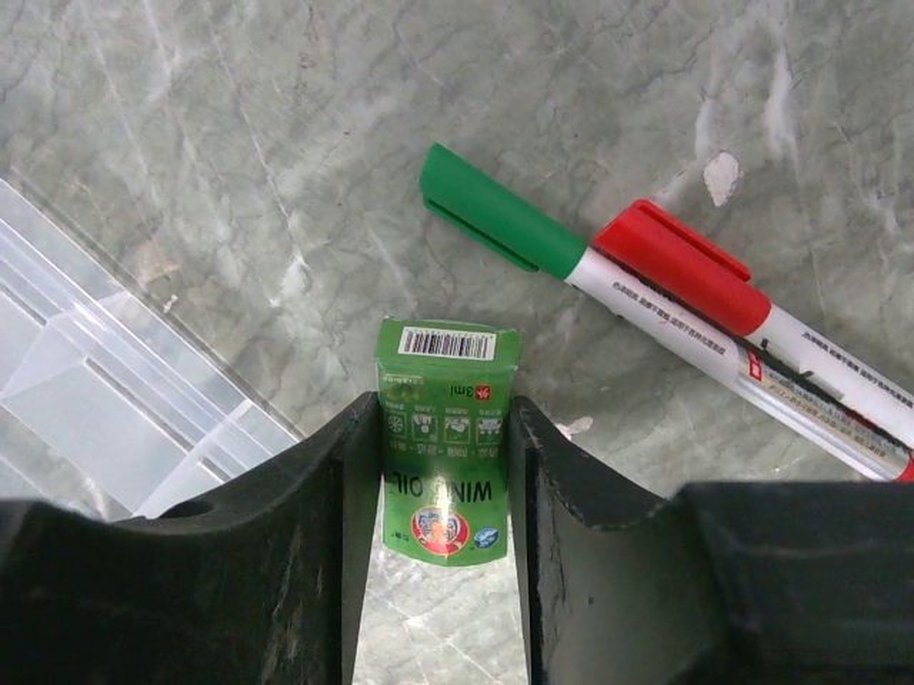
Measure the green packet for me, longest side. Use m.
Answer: 0.062
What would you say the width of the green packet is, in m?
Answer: 0.029
